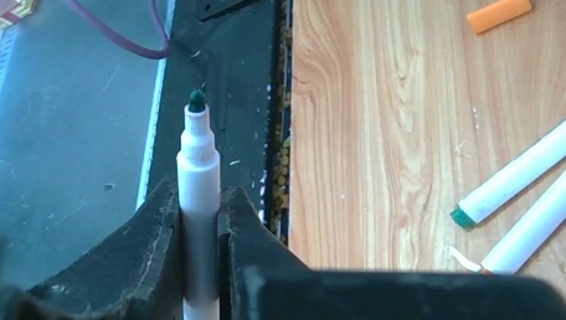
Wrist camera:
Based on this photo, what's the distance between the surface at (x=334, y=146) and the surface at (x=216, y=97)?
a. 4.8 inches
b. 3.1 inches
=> a
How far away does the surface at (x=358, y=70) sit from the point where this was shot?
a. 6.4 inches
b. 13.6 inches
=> b
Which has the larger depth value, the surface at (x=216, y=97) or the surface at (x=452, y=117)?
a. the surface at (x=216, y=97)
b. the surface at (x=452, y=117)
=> a
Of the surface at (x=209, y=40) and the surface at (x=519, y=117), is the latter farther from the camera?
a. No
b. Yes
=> a
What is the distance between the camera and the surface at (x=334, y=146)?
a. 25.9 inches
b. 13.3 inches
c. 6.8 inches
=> b
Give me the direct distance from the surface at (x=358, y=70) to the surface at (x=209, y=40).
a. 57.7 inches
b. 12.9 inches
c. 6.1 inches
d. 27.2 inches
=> c
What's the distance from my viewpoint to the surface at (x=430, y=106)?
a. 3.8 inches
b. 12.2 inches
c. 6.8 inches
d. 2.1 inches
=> b
